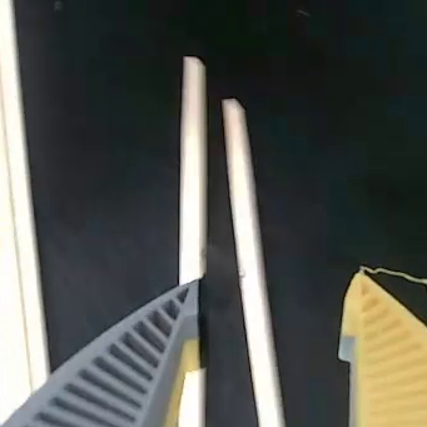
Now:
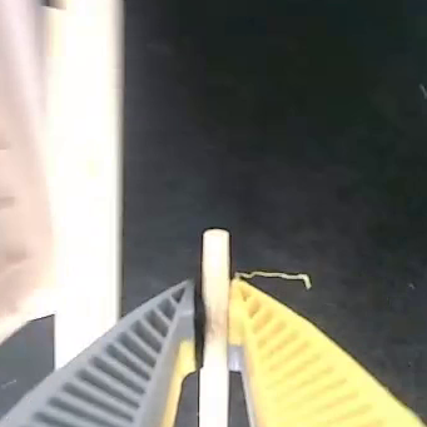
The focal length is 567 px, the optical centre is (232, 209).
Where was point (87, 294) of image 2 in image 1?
[14, 259]
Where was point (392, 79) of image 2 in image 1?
[268, 8]
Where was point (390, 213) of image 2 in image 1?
[287, 140]
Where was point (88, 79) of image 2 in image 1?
out of view
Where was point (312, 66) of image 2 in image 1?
[192, 7]
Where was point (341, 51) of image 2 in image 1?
out of view
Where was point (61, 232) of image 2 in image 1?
out of view
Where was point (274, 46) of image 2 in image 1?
out of view
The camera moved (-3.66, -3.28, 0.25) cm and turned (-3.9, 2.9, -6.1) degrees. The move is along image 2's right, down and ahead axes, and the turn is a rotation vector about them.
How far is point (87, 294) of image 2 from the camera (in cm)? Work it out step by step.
Same point in image 1: (14, 259)
Lens distortion: small
Without the rotation = (14, 259) rotated by (3.9, -2.9, 6.1) degrees = (-21, 196)
Shift in x = -21 − 87 = -108 px
Pixels from centre = -21 − 232 = -253 px
Depth = (focal length × move right − pixels from centre × move ahead) ÷ shift = (567 × (-3.66) − (-253) × 0.25) ÷ (-108) = (-2075.22 − (-63.25)) ÷ (-108) = -2011.97 ÷ (-108) = 18.6 cm
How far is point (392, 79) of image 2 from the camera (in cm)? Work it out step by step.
Same point in image 1: (268, 8)
Lens distortion: small
Without the rotation = (268, 8) rotated by (3.9, -2.9, 6.1) degrees = (264, -32)
Shift in x = 264 − 392 = -128 px
Pixels from centre = 264 − 232 = 32 px
Depth = (focal length × move right − pixels from centre × move ahead) ÷ shift = (567 × (-3.66) − 32 × 0.25) ÷ (-128) = (-2075.22 − 8) ÷ (-128) = -2083.22 ÷ (-128) = 16.3 cm
